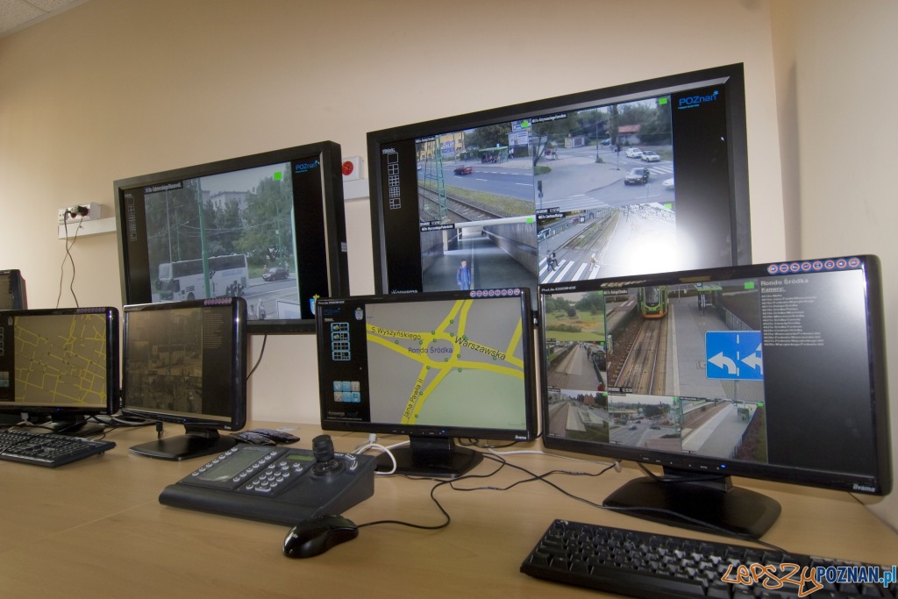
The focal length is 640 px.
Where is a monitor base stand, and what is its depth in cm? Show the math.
Location: (697, 504)
Opposite edges: (609, 495), (778, 516)
Apparent size = sqrt((778 - 609)^2 + (516 - 495)^2) = 170 px
Physical size ≈ 26.5 cm
Depth = focal length * physical size / apparent size = 640 * 26.5 / 170 = 99.8 cm
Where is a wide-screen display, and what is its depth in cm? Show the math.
Location: (723, 370)
Opposite edges: (546, 360), (880, 381)
Apparent size = sqrt((880 - 546)^2 + (381 - 360)^2) = 335 px
Physical size ≈ 50.4 cm
Depth = focal length * physical size / apparent size = 640 * 50.4 / 335 = 96.3 cm
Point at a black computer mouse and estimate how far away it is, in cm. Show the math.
Location: (318, 535)
Opposite edges: (284, 547), (354, 524)
Apparent size = sqrt((354 - 284)^2 + (547 - 524)^2) = 74 px
Physical size ≈ 10.8 cm
Depth = focal length * physical size / apparent size = 640 * 10.8 / 74 = 93.4 cm
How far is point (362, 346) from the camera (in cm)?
136.5
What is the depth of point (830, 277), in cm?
88.5
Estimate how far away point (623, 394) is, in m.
1.059
